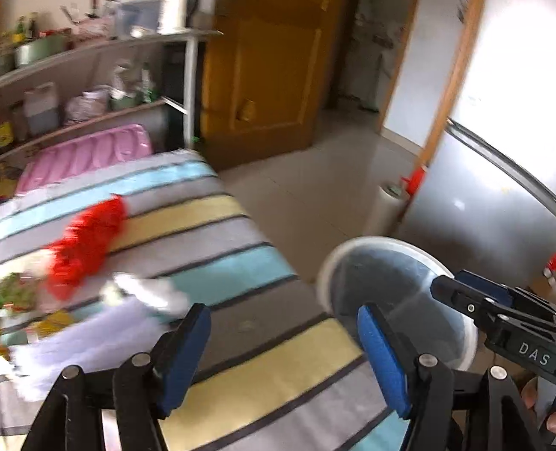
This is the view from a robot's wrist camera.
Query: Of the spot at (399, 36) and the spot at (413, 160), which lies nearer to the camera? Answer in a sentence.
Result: Between the spot at (399, 36) and the spot at (413, 160), the one that comes first in depth is the spot at (413, 160).
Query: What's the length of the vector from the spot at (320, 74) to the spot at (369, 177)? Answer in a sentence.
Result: The actual distance between the spot at (320, 74) and the spot at (369, 177) is close to 0.72 m.
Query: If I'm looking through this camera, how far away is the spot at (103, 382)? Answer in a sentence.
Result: By my estimate, the spot at (103, 382) is 0.06 m from the camera.
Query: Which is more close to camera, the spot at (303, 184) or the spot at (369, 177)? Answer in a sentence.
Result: Comparing the spot at (303, 184) and the spot at (369, 177), the smaller distance from the camera belongs to the spot at (303, 184).
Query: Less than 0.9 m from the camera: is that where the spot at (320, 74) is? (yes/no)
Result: no
